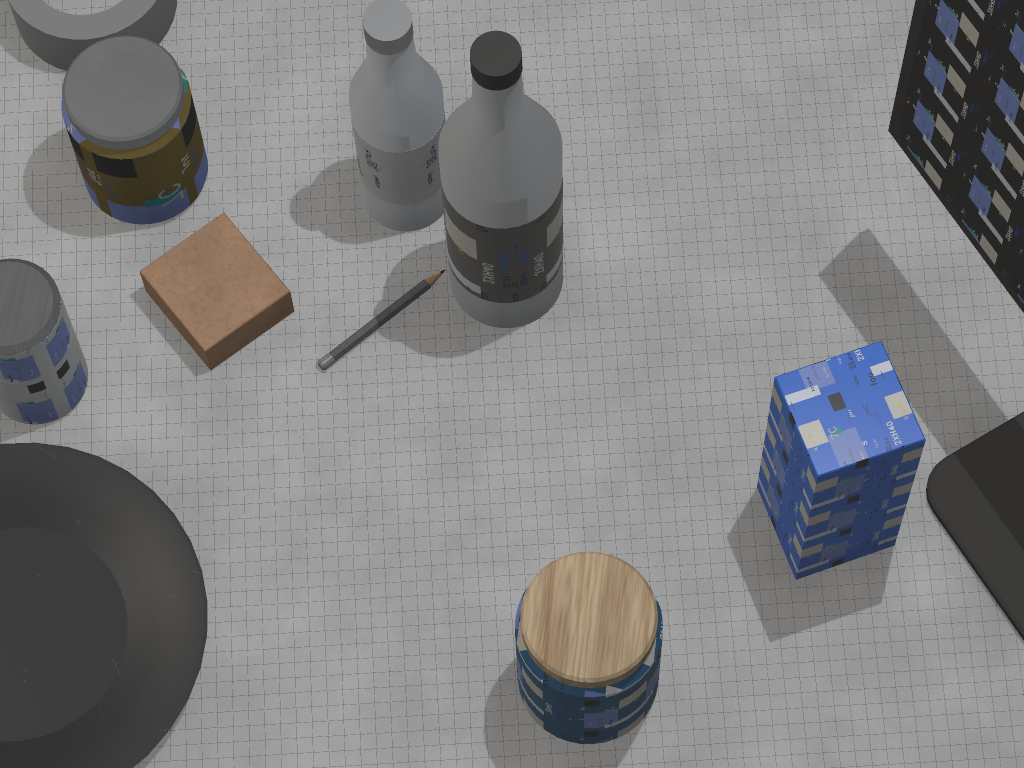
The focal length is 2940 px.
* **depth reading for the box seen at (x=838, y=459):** 5.6 ft
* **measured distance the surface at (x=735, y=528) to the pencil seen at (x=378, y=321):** 0.9 ft
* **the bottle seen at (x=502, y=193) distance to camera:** 5.8 ft
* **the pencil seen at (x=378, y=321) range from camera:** 6.4 ft
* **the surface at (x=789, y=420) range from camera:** 5.7 ft
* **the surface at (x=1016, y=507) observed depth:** 6.2 ft
